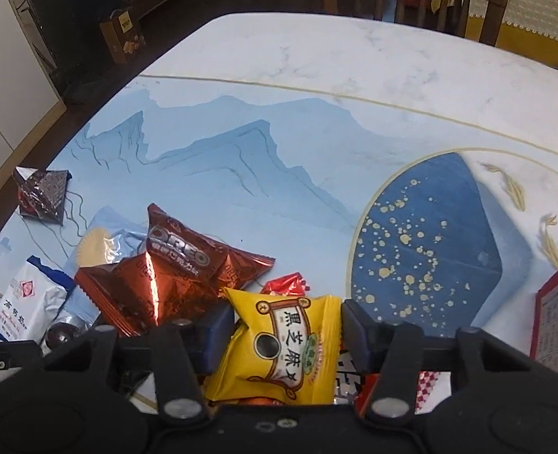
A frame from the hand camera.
### Please verify whether the lens is less than 50 cm from the spot at pixel (447, 260).
yep

### From the camera, how far is the spot at pixel (81, 343)?
around 7.9 cm

### What is the distance between the camera and the yellow sesame packet? Don't guess: give "N/A" if it isn't shown.
around 12.6 cm

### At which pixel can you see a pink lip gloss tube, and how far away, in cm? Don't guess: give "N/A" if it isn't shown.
N/A

